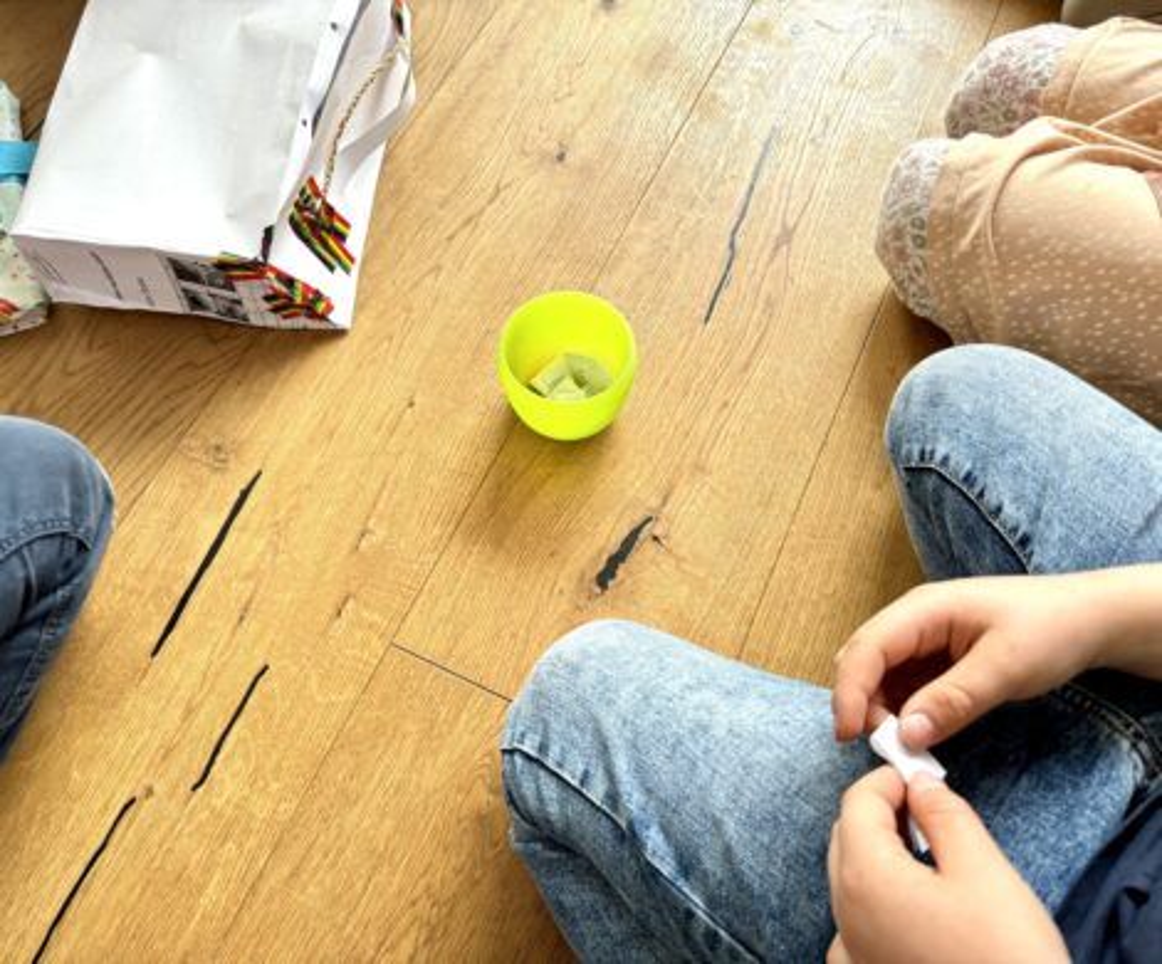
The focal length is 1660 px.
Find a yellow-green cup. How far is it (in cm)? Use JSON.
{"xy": [557, 339], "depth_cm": 102.0}
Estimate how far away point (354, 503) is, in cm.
99.0
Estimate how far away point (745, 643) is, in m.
0.961
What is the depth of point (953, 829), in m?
0.699
